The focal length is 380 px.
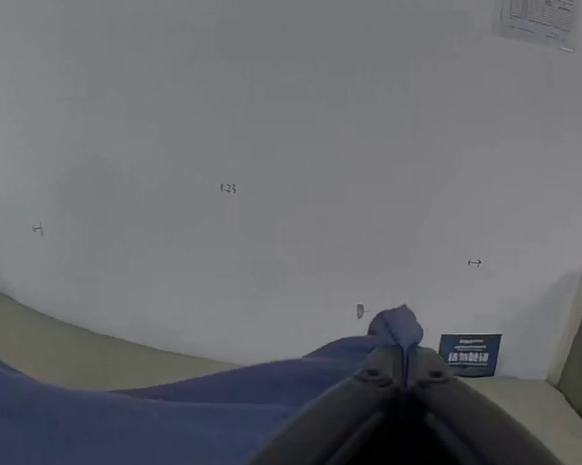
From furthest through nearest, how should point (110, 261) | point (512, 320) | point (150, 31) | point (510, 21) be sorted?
point (110, 261) > point (512, 320) > point (150, 31) > point (510, 21)

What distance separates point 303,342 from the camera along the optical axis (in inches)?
39.31

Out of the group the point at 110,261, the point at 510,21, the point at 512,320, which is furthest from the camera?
the point at 110,261

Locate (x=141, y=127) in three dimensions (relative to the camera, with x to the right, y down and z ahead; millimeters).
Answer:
(-374, -237, 886)

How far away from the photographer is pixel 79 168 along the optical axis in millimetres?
952

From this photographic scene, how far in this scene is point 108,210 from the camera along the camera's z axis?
971 mm

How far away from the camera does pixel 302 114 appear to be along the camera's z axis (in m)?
0.815

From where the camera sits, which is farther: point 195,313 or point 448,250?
point 195,313

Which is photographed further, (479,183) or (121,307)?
(121,307)

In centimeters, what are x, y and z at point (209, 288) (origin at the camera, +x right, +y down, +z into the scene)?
(-21.4, 14.4, 98.8)

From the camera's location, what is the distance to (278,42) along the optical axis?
773 mm

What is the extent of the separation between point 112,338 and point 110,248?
27.0cm

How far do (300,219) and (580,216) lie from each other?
71.5 centimetres

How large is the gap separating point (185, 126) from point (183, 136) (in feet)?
0.083

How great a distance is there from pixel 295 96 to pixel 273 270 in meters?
0.411

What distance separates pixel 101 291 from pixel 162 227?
0.310 meters

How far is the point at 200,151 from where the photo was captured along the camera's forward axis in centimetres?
88.0

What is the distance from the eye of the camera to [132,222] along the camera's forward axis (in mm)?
969

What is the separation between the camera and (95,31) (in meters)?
0.832

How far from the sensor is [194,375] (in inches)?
37.57

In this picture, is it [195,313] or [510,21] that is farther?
[195,313]

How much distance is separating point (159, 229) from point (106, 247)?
190 mm

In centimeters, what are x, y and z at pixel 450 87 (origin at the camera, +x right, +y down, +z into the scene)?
(33.7, -31.7, 74.1)
